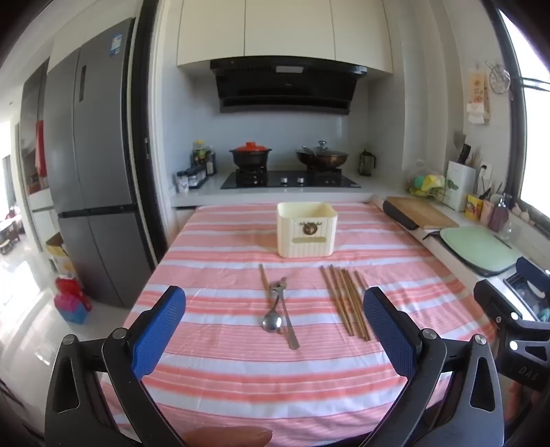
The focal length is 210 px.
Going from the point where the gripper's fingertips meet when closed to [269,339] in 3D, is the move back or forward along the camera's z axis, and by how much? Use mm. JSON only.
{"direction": "forward", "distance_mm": 228}

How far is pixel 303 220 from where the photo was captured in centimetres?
55.6

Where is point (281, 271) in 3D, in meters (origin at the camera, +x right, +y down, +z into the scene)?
(0.022, 0.115, 0.550)

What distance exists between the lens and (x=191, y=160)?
128.9cm

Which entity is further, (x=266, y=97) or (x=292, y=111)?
(x=292, y=111)

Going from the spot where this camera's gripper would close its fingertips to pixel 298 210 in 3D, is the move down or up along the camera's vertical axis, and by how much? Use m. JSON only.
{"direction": "up", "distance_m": 0.087}

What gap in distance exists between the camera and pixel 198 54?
82.3 centimetres

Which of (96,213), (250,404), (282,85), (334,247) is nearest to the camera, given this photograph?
(250,404)

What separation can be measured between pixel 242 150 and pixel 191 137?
0.437m

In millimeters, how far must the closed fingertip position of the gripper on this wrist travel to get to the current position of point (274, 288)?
373

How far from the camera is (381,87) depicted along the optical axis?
1.070m

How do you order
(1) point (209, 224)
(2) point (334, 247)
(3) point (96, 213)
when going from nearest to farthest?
1. (2) point (334, 247)
2. (1) point (209, 224)
3. (3) point (96, 213)

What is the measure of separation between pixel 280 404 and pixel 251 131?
1504mm

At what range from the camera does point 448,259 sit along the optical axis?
19.18 inches

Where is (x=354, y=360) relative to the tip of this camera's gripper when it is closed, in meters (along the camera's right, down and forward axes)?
(0.143, 0.199, 0.172)

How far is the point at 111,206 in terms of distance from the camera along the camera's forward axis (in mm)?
908

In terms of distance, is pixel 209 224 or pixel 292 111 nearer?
pixel 209 224

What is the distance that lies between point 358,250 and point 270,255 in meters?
0.276

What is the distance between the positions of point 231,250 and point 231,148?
103.8 cm

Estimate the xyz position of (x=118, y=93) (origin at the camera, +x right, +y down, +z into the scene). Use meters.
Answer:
(-0.744, -0.646, 0.661)

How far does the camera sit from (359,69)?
2.954 feet

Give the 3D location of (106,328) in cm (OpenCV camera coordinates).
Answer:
(-120.7, 73.4, 105.0)

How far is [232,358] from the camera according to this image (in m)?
0.315

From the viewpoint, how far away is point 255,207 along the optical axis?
3.179ft

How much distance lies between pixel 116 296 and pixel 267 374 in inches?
58.38

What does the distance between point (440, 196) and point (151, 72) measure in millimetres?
1571
